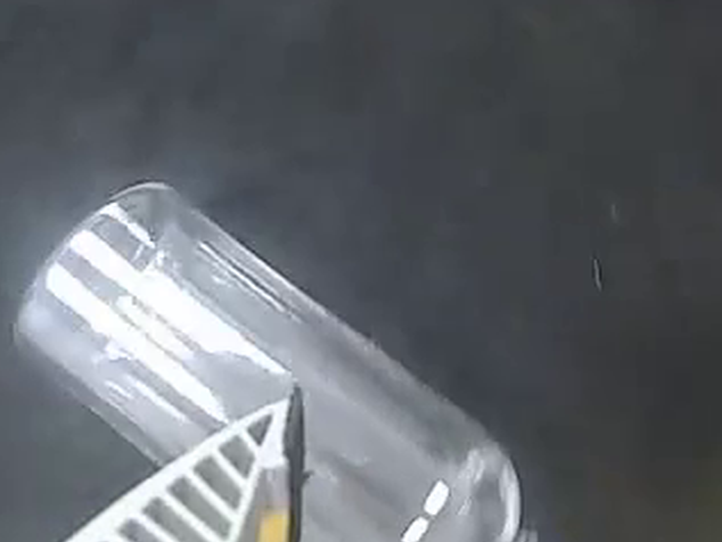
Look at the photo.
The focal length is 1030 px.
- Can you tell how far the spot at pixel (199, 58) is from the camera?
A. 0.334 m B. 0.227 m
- B. 0.227 m
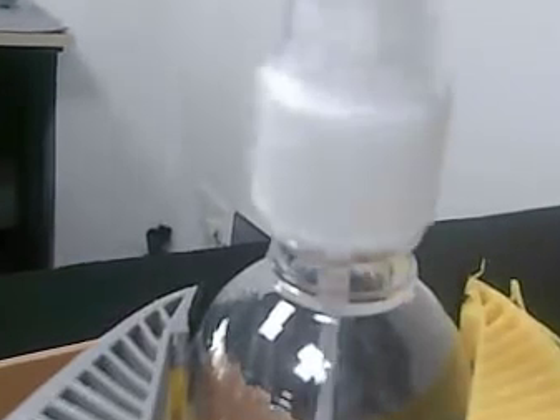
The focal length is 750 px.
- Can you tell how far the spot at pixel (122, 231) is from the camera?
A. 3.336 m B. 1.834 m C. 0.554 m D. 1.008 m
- B. 1.834 m
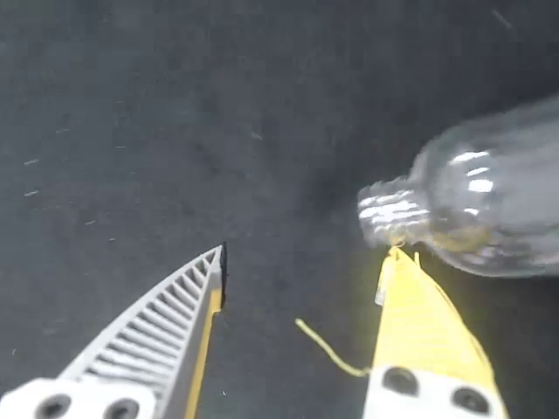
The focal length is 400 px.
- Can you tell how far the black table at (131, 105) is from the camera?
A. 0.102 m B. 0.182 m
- B. 0.182 m
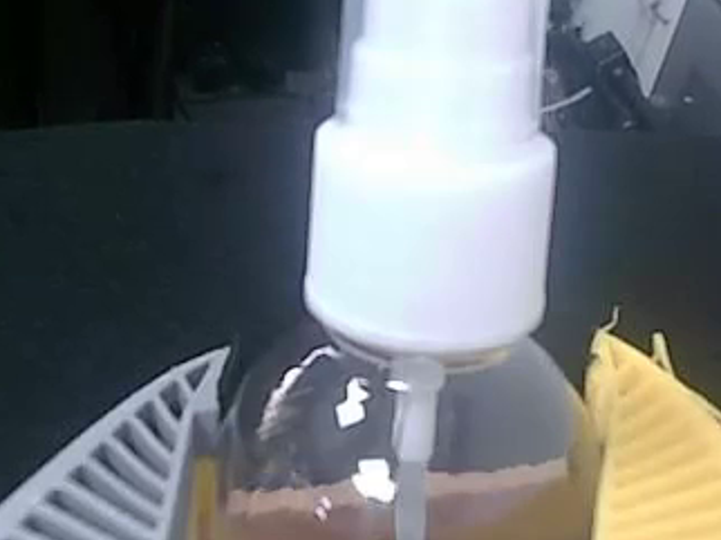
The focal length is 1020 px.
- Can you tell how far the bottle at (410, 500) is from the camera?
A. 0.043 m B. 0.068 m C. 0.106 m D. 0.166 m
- C. 0.106 m
